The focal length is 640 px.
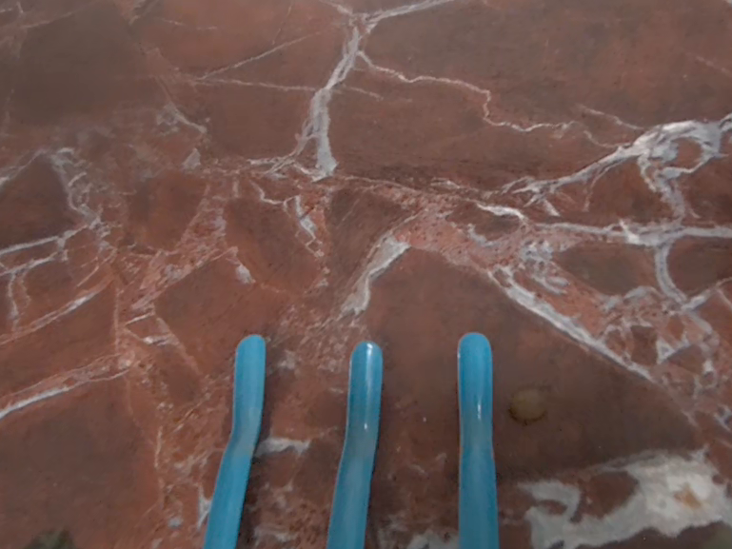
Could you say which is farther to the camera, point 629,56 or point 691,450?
point 629,56

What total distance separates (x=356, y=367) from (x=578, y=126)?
4.62 inches

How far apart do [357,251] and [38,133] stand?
13.8cm

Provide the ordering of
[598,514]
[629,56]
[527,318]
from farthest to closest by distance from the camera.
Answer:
[629,56] > [527,318] > [598,514]

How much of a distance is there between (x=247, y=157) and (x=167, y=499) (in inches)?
4.35

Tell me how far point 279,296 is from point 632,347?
10.7 centimetres

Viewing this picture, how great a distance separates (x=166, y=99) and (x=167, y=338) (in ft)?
0.325

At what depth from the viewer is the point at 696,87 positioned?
0.757 ft

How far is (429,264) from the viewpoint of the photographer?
8.09 inches

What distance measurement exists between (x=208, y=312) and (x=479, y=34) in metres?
0.149

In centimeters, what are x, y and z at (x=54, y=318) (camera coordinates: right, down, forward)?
(-9.8, 1.1, 21.0)

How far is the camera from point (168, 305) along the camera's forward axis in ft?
0.683

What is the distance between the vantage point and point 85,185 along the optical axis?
0.236 m

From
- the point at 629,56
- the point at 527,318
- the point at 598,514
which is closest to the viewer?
the point at 598,514

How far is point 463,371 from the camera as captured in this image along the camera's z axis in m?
0.177

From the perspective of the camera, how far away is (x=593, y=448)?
0.174 meters

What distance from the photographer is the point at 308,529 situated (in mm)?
170

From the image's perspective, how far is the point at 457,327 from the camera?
0.194 m

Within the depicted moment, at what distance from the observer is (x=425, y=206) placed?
21.7 centimetres

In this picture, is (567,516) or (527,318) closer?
(567,516)

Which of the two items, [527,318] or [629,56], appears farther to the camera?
[629,56]

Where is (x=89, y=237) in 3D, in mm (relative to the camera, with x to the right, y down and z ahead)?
(-94, -13, 224)

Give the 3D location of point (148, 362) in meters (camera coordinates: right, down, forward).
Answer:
(-0.065, 0.023, 0.200)
